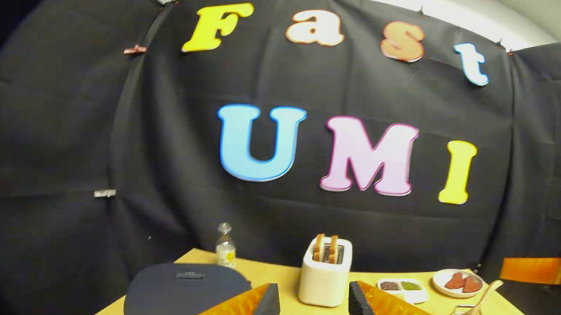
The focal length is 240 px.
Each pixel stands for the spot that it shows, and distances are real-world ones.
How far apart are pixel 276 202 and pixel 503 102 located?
1.184m

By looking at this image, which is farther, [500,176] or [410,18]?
[410,18]

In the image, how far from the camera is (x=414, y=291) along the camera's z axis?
52.5 cm

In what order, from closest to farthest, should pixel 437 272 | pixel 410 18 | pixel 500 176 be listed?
pixel 437 272 → pixel 500 176 → pixel 410 18

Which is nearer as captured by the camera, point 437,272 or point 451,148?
point 437,272

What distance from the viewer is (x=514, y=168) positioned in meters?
0.675

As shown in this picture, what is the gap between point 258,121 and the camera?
89.6 cm

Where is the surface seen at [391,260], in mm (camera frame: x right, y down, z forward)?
(428, 465, 786)

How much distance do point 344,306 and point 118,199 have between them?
1.009m

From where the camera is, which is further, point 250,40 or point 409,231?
point 250,40

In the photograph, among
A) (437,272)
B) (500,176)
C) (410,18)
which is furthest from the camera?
(410,18)

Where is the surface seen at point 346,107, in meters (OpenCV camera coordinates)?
(0.241, -0.218, 0.848)

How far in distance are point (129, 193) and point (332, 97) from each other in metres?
0.972

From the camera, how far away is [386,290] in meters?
0.562

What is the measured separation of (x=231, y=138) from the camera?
0.903 meters

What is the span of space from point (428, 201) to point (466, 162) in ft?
0.846

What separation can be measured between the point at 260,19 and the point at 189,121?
619 millimetres

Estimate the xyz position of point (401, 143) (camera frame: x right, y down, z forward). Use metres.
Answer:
(0.448, -0.069, 0.810)

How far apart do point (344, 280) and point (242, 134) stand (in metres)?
0.669

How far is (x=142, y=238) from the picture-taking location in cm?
91.2

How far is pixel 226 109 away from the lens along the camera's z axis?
909 mm

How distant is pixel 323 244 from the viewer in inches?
24.30

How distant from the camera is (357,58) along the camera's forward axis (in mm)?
845
